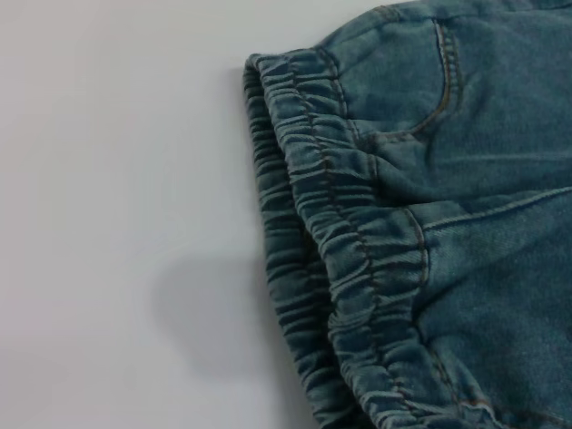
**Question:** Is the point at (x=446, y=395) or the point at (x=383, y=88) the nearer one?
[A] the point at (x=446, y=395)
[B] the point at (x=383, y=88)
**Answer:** A

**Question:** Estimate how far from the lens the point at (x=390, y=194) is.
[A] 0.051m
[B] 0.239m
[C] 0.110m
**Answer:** B

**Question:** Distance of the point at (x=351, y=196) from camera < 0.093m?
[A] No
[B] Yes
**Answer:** A

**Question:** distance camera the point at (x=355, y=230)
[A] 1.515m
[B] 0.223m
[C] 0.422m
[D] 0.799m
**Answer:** B

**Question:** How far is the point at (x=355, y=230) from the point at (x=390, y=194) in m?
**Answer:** 0.028m.

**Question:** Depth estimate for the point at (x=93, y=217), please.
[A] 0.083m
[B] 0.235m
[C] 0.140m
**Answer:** B

